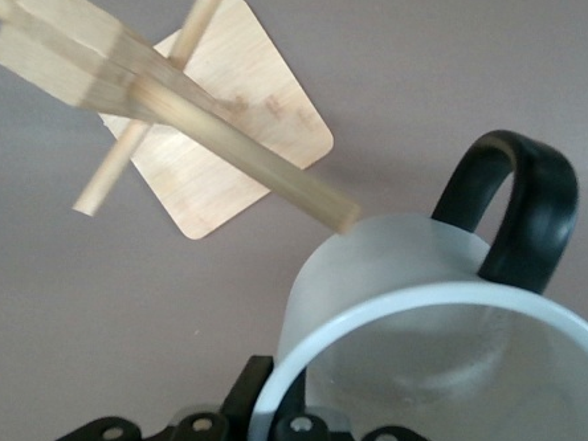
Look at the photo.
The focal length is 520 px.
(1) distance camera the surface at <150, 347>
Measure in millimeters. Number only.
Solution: 491
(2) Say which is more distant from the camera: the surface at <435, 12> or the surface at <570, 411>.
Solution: surface at <435, 12>
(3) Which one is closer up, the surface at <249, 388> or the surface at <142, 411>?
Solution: surface at <249, 388>
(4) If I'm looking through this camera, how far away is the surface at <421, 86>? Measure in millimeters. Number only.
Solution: 466
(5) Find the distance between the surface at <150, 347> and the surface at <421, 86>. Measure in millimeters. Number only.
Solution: 352
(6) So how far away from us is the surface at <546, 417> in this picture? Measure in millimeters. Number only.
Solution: 158
